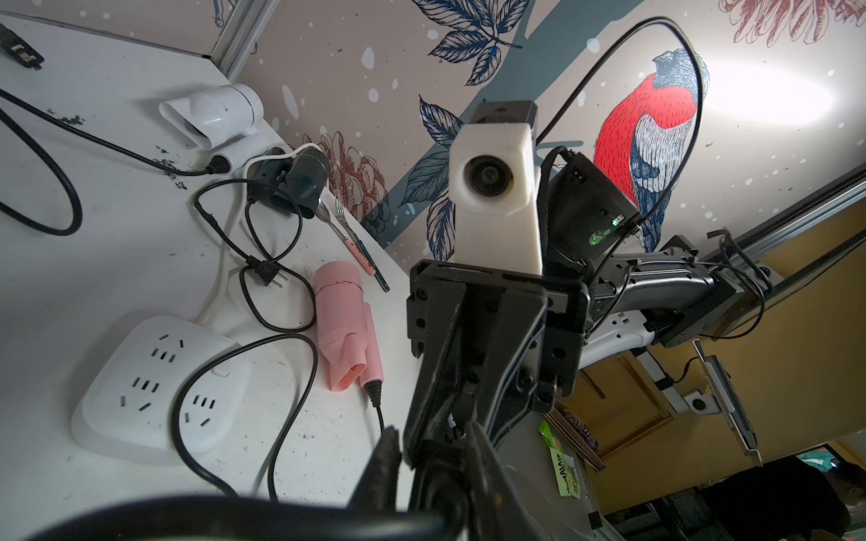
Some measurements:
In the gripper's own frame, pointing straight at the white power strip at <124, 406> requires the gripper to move down.
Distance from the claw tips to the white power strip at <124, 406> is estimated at 0.254 meters.
